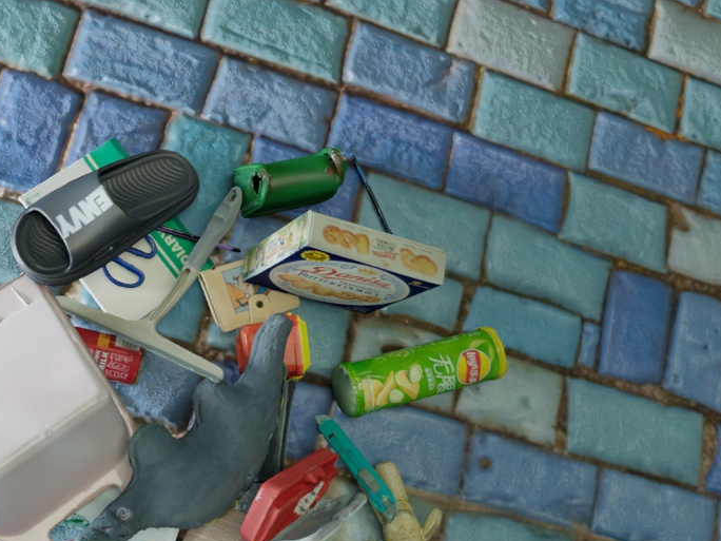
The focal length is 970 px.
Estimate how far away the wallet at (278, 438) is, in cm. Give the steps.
Edge pixels: (294, 380), (264, 482)
Physical span across the line of sight ~ 12.6 cm
Span in the image = sqrt((294 - 264)**2 + (482 - 380)**2) = 106 px
Distance from the camera = focal length * physical span / span in the image = 970 * 12.6 / 106 = 115.3 cm
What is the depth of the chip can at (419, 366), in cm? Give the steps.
Edge pixels: (332, 394), (504, 350)
Physical span across the line of sight ~ 22.4 cm
Span in the image = sqrt((504 - 332)**2 + (394 - 350)**2) = 178 px
Distance from the camera = focal length * physical span / span in the image = 970 * 22.4 / 178 = 122.1 cm
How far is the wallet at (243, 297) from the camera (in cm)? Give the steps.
Edge pixels: (215, 323), (298, 297)
Physical span across the line of sight ~ 10.9 cm
Span in the image = sqrt((298 - 215)**2 + (323 - 297)**2) = 87 px
Distance from the camera = focal length * physical span / span in the image = 970 * 10.9 / 87 = 121.5 cm
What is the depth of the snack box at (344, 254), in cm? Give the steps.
Edge pixels: (260, 242), (434, 288)
Physical span across the line of sight ~ 21.5 cm
Span in the image = sqrt((434 - 260)**2 + (288 - 242)**2) = 180 px
Distance from the camera = focal length * physical span / span in the image = 970 * 21.5 / 180 = 115.9 cm
